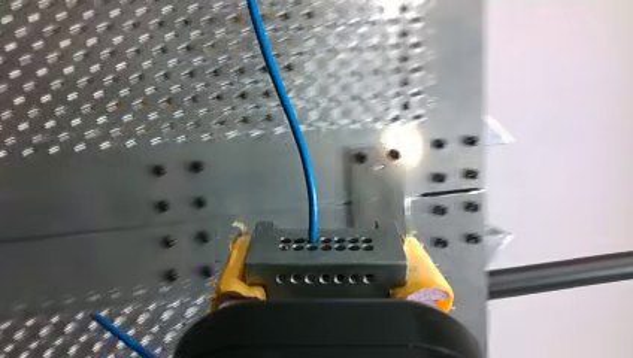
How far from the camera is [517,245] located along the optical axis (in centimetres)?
46.6

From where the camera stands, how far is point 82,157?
0.364m

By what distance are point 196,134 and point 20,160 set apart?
0.138 meters

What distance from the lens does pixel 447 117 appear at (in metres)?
0.397

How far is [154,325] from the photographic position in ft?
1.280

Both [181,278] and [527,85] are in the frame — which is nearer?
[181,278]

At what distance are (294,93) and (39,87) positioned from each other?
20.0cm

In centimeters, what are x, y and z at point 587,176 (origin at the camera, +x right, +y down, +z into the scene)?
(26.6, -1.5, 44.6)

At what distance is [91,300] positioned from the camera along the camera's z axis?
1.248 ft

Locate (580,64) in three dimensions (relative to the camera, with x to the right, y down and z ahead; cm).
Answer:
(24.2, -11.7, 41.8)

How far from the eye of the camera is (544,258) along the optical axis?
0.472 metres

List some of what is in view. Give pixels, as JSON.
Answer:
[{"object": "grey connector", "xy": [324, 258]}]

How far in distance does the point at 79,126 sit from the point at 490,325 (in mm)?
424

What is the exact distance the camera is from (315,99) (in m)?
0.381

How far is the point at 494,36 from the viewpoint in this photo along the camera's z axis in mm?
403

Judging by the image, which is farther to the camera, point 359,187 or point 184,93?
point 359,187

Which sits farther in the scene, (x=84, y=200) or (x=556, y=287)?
(x=556, y=287)
